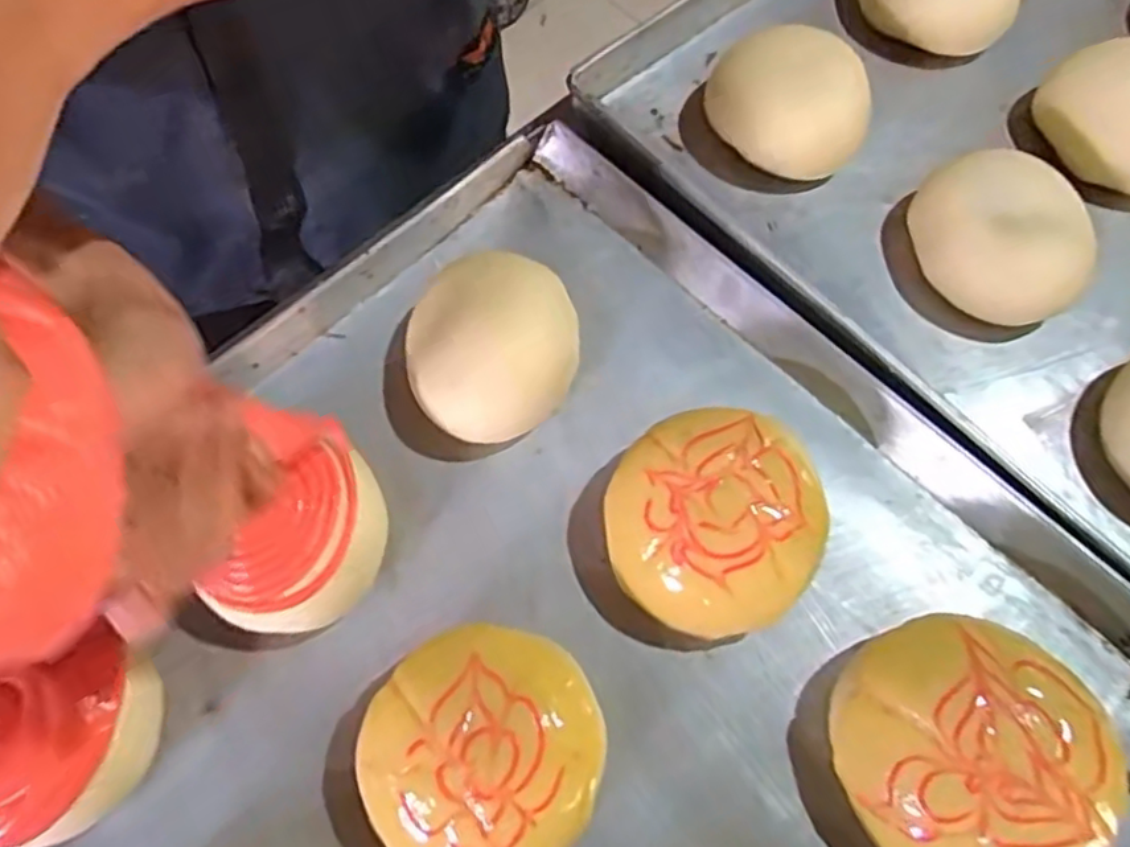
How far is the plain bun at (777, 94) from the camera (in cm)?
46.8
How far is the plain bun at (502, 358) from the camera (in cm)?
39.1
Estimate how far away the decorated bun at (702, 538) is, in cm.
35.6
